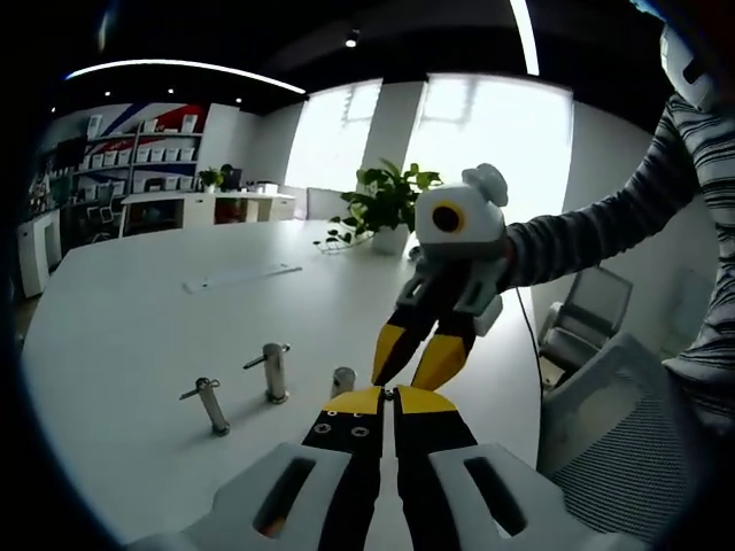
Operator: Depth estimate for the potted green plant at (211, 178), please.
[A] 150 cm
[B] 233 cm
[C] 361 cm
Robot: B
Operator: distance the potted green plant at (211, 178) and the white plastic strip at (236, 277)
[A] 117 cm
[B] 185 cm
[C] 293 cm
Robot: C
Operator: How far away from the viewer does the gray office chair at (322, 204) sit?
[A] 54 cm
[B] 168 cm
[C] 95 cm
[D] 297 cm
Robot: B
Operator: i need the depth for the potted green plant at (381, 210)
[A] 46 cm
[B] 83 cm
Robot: B
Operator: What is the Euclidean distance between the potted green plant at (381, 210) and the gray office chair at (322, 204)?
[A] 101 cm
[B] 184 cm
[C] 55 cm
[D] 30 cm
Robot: A
